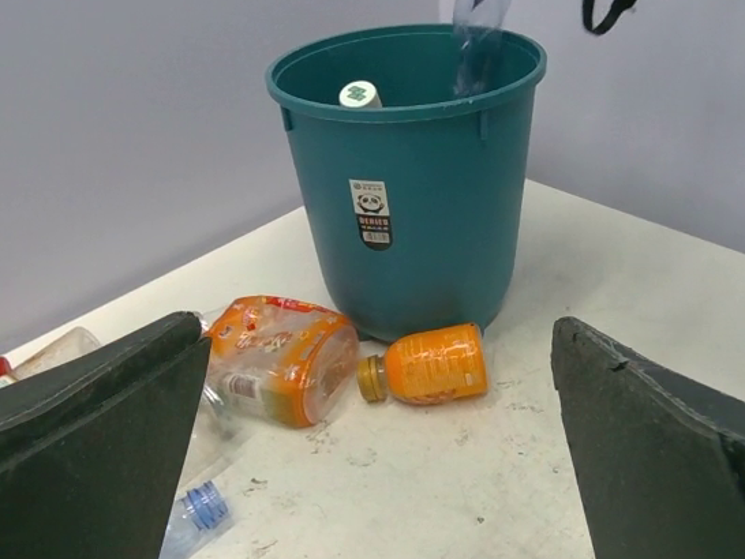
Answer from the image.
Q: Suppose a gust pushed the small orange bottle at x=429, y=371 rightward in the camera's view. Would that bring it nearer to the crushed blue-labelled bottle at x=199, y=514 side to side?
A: no
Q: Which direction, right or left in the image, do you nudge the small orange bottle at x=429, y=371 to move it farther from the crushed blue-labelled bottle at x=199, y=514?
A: right
